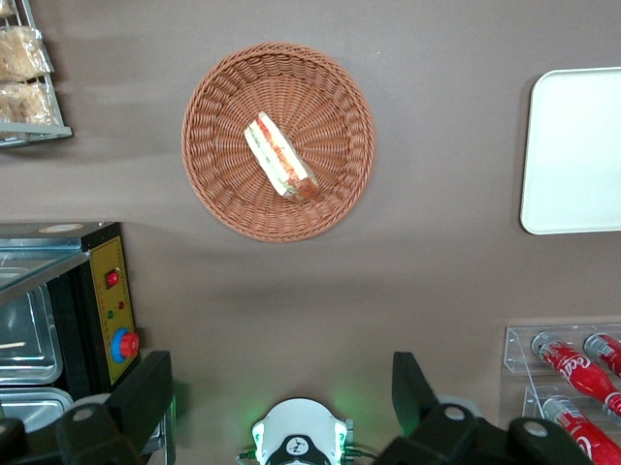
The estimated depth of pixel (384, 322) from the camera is 69.8 centimeters.
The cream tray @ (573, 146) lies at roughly 61.8 centimeters from the camera.
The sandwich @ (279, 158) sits 52.9 centimeters from the camera.
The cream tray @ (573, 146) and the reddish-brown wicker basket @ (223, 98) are 57.5 centimeters apart.
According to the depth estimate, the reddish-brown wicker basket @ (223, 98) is 58.3 centimeters from the camera.
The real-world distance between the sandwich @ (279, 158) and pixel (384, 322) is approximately 36.4 centimeters.
